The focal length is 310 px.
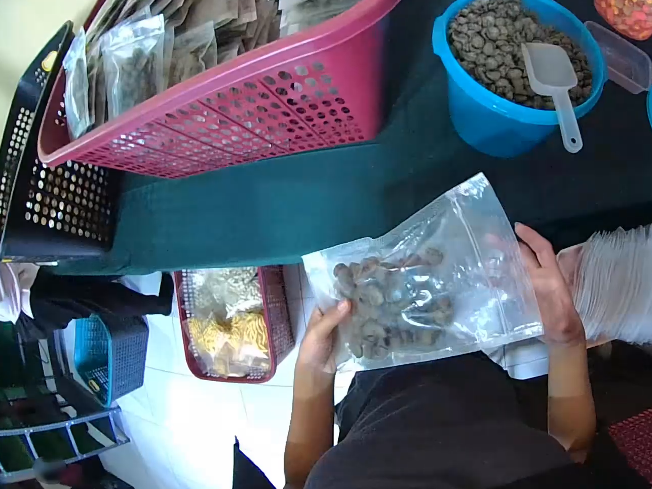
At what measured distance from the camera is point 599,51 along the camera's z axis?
201 mm

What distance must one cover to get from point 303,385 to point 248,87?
1.025ft

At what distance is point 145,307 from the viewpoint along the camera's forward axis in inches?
61.86

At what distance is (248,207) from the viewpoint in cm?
53.3

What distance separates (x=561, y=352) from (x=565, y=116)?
0.245m

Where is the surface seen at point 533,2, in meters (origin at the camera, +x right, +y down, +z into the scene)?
(0.255, -0.317, 0.242)

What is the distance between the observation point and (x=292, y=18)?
32.5 cm

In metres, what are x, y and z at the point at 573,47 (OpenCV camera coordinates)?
(0.297, -0.245, 0.235)

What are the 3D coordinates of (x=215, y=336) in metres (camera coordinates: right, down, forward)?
(-0.412, 0.336, 1.050)

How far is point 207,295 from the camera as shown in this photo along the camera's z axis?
1.164 metres

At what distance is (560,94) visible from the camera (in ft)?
0.706

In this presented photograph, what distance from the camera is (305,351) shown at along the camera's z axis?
321 mm

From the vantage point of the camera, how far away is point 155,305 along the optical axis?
5.163ft

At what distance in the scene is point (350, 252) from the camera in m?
0.303
